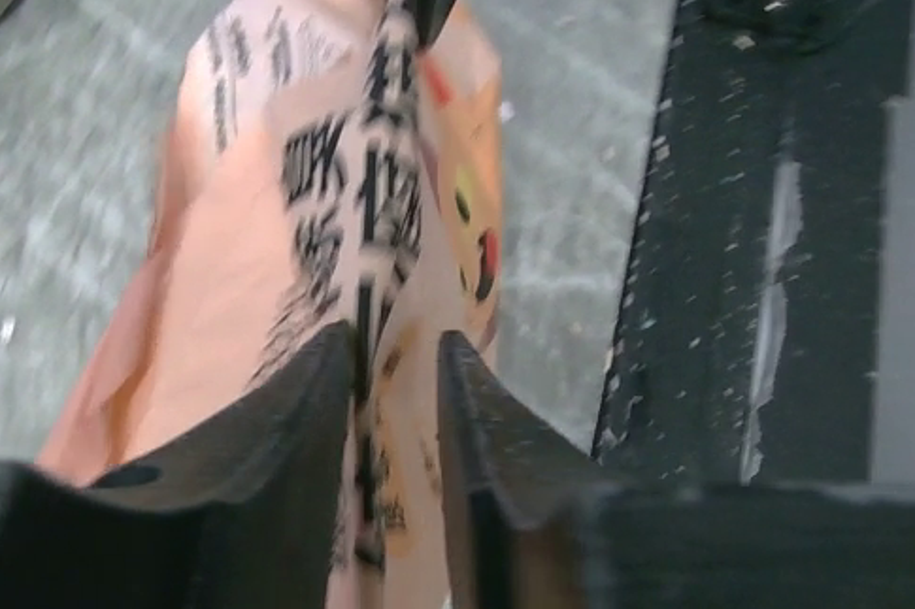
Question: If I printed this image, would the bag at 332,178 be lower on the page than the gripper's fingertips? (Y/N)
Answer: N

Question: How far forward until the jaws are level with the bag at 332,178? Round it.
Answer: approx. 4 cm

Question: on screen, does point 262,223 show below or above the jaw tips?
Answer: above

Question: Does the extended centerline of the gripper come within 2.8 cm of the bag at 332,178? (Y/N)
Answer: Y

